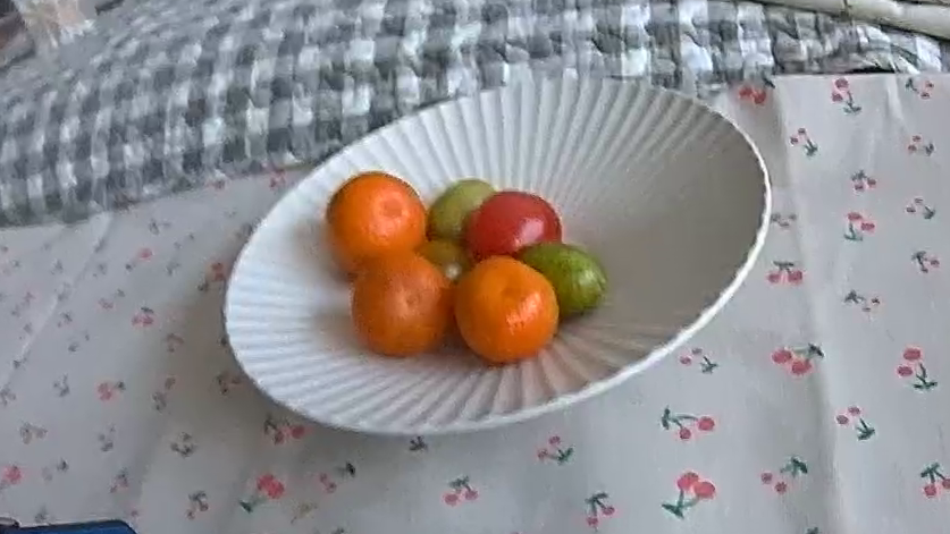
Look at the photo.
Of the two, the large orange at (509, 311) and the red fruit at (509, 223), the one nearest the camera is the large orange.
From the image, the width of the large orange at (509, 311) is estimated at 3.4 centimeters.
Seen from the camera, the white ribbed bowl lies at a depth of 34.0 centimeters.
